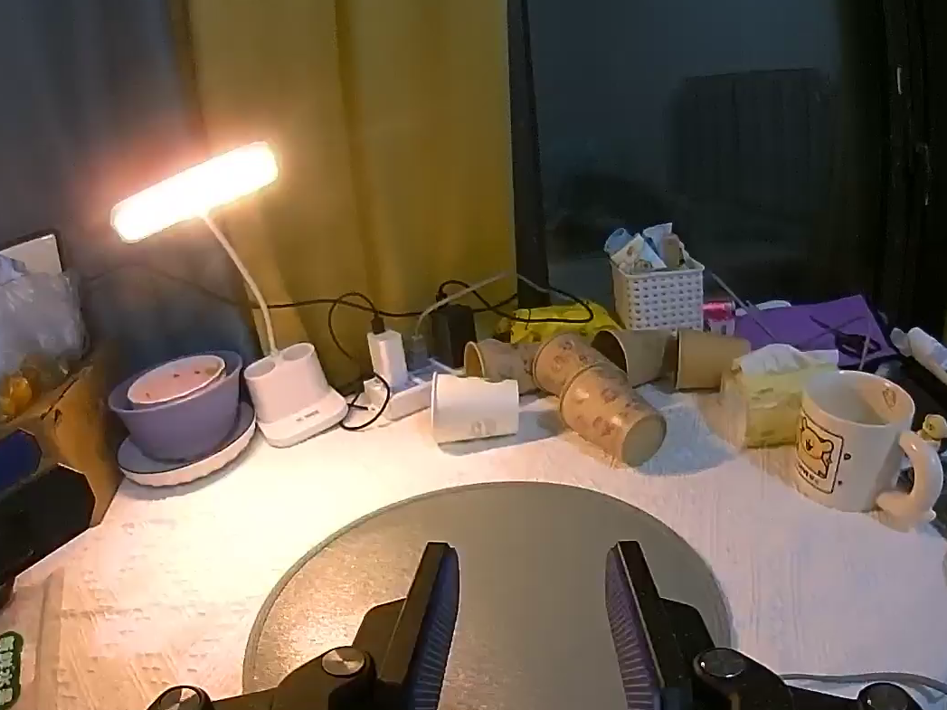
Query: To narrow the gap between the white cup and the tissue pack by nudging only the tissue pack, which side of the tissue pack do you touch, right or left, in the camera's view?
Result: right
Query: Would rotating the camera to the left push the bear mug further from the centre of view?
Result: yes
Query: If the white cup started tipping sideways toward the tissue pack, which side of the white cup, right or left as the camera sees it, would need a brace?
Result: right
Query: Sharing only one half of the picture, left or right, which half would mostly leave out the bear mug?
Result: left
